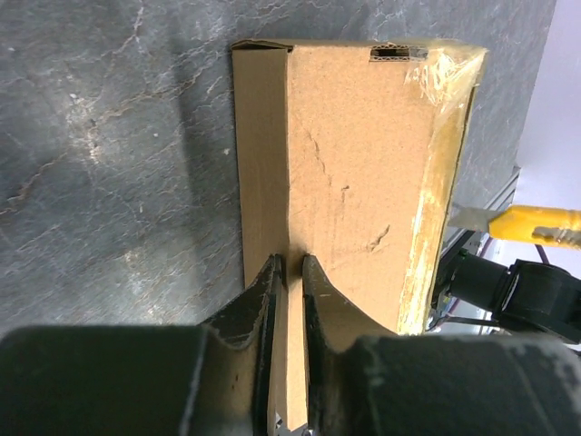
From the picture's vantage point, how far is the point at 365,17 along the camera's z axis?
200 mm

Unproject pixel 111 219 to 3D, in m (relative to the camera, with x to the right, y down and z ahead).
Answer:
(-0.068, 0.000, 0.129)

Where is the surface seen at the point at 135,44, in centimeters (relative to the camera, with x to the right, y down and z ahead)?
(-5.3, -5.8, 11.7)

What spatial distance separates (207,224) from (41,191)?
66 mm

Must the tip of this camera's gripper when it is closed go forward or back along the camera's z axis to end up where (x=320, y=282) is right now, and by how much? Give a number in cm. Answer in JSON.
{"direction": "back", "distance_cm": 3.9}

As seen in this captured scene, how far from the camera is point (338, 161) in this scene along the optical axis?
0.14 m

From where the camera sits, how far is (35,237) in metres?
0.11

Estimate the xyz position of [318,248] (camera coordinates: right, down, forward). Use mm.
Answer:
(9, 12, 148)

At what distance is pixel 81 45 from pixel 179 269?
92 millimetres

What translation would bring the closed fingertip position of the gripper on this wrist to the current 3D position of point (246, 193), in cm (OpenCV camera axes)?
(-2.0, -3.1, 1.3)

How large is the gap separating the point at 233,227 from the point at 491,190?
0.50 metres

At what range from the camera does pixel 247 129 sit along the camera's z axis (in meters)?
0.14

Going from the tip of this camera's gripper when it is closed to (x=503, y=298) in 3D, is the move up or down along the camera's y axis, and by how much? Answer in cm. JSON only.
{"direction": "down", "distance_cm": 7.5}

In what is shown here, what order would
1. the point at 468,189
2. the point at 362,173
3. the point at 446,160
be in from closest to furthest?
the point at 362,173 < the point at 446,160 < the point at 468,189

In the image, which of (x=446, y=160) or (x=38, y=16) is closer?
(x=38, y=16)

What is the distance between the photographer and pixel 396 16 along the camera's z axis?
221mm

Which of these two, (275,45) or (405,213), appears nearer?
(275,45)

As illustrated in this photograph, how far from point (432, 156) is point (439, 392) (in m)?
0.15

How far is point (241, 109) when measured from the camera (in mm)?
146

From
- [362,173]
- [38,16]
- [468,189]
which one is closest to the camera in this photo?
[38,16]

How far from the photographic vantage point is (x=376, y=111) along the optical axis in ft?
0.44

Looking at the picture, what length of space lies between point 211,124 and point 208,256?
0.06 metres

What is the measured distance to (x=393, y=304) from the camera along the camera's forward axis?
20.4 cm

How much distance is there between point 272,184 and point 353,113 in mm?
40

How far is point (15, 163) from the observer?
0.10 meters

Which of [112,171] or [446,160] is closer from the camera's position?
[112,171]

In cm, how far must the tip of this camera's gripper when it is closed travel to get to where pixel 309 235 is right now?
1.7
